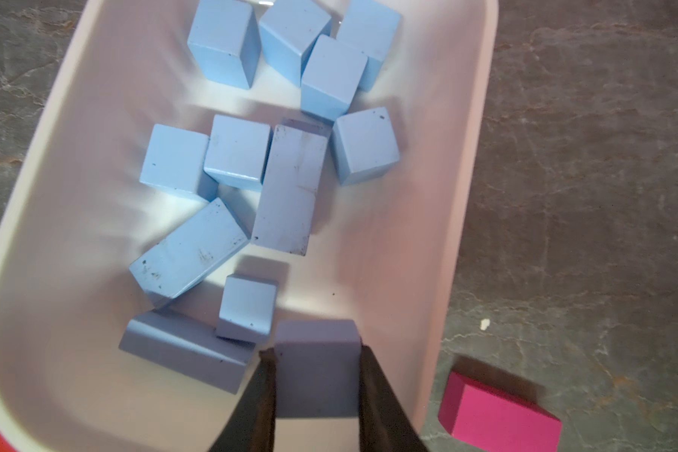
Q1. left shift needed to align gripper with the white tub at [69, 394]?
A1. yep

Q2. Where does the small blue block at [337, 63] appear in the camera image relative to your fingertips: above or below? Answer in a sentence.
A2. In the camera image, the small blue block at [337, 63] is above the fingertips.

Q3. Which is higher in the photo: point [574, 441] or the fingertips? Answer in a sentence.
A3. In the photo, the fingertips appear higher than point [574, 441].

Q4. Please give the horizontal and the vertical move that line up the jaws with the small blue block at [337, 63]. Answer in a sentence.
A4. It needs 13 mm right and 98 mm up.

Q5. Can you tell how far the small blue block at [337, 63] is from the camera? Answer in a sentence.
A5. I'd estimate 139 mm.

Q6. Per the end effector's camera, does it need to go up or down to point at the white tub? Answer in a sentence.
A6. That's a move down.

